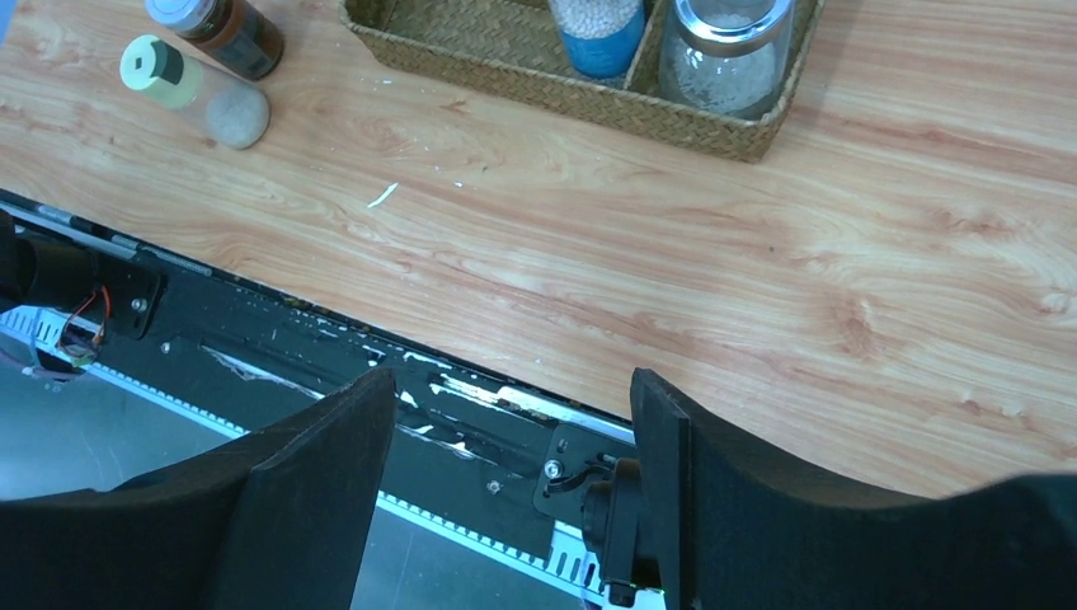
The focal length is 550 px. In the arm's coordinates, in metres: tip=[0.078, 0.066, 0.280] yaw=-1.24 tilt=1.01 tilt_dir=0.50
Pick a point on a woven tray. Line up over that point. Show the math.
Woven tray: at (432, 28)
Spot straight below the gripper: (617, 372)
Offset right in the image ≈ -0.160 m
Offset up in the image ≈ 0.303 m
Image right, in the arm's axes = (cos(yaw), sin(yaw)) = (cos(-1.24), sin(-1.24)) = (0.325, -0.946)
Image up, in the arm's axes = (-sin(yaw), cos(yaw)) = (0.946, 0.325)
Move = offset right · image right + offset up · image up = -0.160 · (0.325, -0.946) + 0.303 · (0.946, 0.325) = (0.235, 0.250) m
Target = tip + move = (0.078, 0.066) + (0.235, 0.250) = (0.313, 0.316) m
Distance to move = √(0.235² + 0.250²) = 0.343 m
Lined up before the move (within 0.02 m)? 0.343 ≥ 0.02, so no
